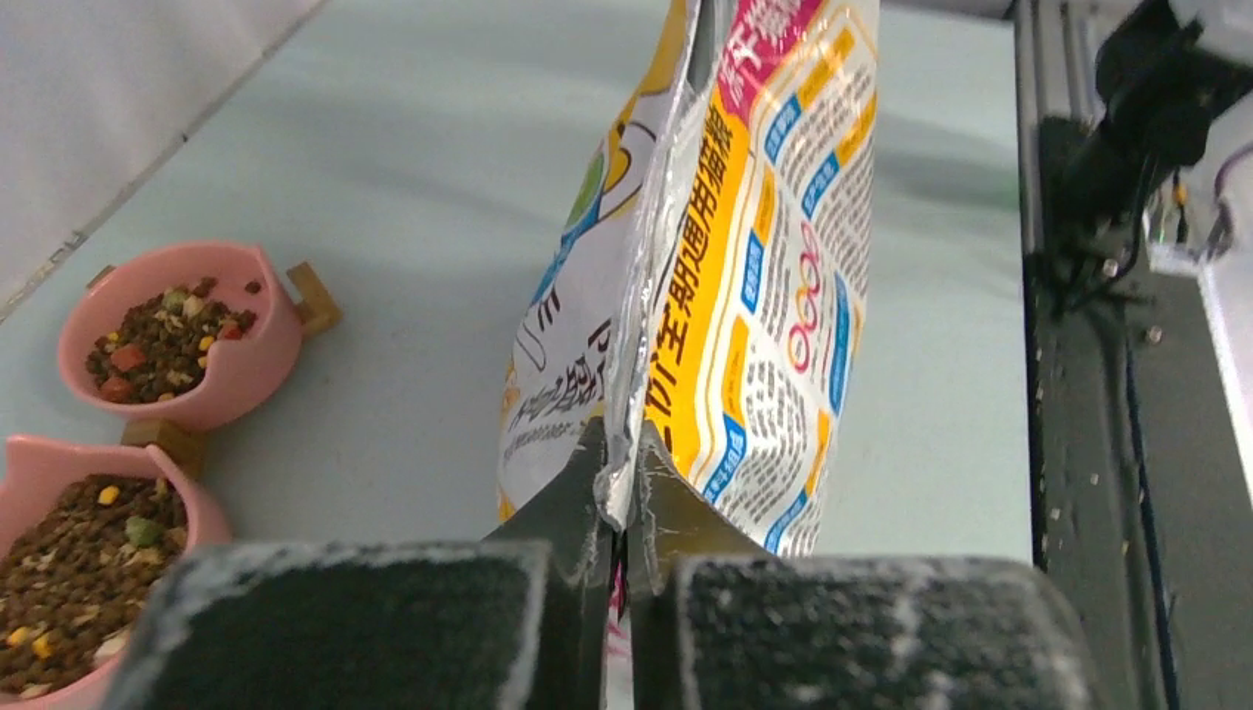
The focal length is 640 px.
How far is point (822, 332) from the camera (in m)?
0.256
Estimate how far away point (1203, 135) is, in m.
0.407
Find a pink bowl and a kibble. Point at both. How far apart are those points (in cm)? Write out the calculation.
Pink bowl: pixel (254, 361), depth ~ 38.0 cm
Kibble: pixel (145, 361), depth ~ 38.7 cm
Offset across the image ~ 7.2 cm
Depth offset = 38.7 - 38.0 = 0.7 cm
Total distance = sqrt(offset across the image**2 + depth offset**2) = sqrt(7.2**2 + 0.7**2) = 7.2 cm
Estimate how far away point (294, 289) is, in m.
0.457
